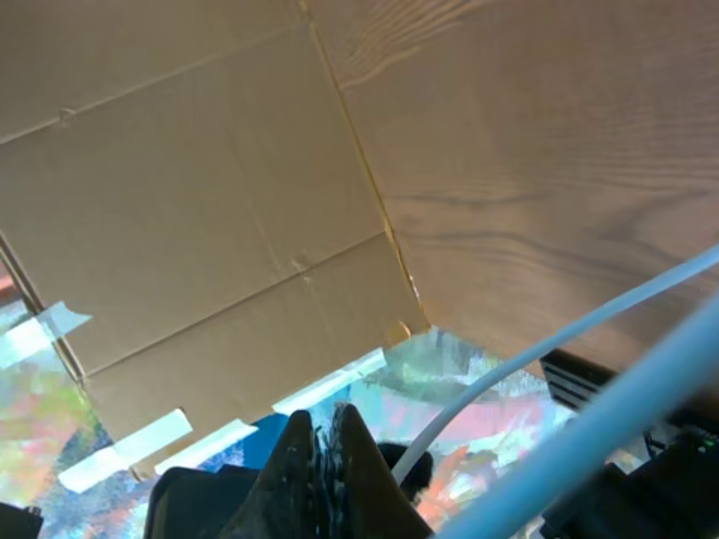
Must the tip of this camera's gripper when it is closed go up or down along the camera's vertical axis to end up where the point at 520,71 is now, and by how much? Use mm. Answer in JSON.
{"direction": "up", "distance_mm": 209}

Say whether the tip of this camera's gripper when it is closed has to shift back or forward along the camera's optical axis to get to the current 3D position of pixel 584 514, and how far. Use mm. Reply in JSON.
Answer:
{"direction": "forward", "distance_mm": 292}

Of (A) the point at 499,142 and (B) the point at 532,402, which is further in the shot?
(B) the point at 532,402

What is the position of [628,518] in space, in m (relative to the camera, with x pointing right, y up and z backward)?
(0.195, -0.182, -0.374)

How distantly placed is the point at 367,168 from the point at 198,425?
54.2 centimetres

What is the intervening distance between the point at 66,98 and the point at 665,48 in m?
0.735

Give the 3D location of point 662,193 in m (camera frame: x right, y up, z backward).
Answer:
(0.220, 0.055, -0.375)

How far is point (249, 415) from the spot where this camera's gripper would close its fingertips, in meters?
0.821

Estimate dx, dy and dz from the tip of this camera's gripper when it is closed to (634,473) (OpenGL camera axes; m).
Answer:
(0.233, -0.133, -0.324)

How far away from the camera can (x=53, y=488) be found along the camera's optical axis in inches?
29.83

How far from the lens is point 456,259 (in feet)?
2.378

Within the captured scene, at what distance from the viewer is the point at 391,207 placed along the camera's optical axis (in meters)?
0.852

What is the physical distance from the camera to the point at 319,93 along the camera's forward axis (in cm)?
81.7

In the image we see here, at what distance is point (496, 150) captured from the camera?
0.522m

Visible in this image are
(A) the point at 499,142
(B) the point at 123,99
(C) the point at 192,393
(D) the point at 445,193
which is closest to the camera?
(A) the point at 499,142

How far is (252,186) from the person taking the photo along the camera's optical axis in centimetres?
79.8

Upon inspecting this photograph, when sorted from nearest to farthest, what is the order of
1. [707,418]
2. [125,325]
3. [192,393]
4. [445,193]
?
[707,418]
[445,193]
[125,325]
[192,393]

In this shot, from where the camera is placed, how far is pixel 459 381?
39.76 inches

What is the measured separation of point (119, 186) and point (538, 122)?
600 millimetres

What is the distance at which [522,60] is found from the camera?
433 mm

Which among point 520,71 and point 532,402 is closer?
point 520,71

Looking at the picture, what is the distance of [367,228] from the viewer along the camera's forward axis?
0.888 meters

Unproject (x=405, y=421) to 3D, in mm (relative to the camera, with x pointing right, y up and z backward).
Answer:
(88, -302, -981)

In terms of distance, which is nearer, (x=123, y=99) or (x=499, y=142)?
(x=499, y=142)

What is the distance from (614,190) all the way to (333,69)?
53.5 centimetres

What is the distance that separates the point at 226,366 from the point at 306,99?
18.74 inches

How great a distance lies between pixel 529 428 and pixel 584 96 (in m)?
0.863
